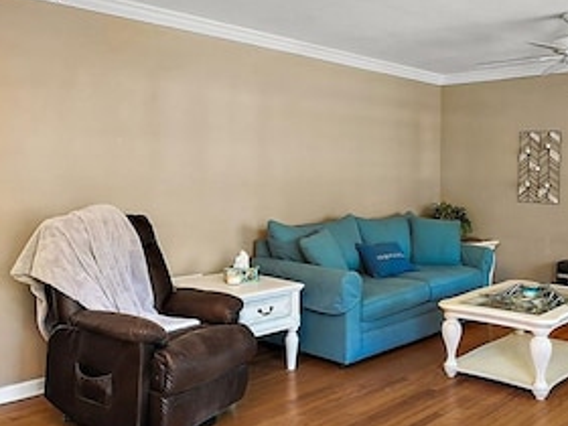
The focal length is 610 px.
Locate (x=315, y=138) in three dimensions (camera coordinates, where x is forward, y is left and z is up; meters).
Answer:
(5.57, -0.29, 0.69)

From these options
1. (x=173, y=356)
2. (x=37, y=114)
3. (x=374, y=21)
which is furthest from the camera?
(x=374, y=21)

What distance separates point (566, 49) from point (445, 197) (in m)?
3.19

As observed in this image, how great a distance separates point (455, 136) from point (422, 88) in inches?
27.3

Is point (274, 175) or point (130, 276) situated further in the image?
point (274, 175)

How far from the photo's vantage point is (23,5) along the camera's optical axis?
3.57 m

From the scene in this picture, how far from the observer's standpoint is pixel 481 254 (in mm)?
5774

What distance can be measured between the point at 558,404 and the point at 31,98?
3.64 metres

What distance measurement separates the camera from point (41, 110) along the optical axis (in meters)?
3.68

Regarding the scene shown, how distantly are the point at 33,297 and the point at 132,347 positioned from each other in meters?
1.06

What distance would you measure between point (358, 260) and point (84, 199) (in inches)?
92.5

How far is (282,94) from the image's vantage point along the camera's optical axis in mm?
5218

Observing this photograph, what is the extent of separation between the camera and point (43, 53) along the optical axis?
12.0 ft

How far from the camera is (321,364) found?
4499mm

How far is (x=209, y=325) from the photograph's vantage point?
139 inches

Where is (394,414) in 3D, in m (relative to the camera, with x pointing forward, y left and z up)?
(3.57, -0.63, -1.14)

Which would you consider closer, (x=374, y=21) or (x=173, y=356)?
(x=173, y=356)

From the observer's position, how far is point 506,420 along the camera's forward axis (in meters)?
3.49

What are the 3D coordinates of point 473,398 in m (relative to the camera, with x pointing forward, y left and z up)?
(3.82, -1.16, -1.12)

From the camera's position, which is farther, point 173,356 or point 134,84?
point 134,84

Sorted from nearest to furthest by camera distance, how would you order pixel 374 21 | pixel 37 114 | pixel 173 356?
pixel 173 356 → pixel 37 114 → pixel 374 21

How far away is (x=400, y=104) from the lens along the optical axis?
6.56 metres

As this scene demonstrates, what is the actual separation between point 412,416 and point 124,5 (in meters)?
3.13
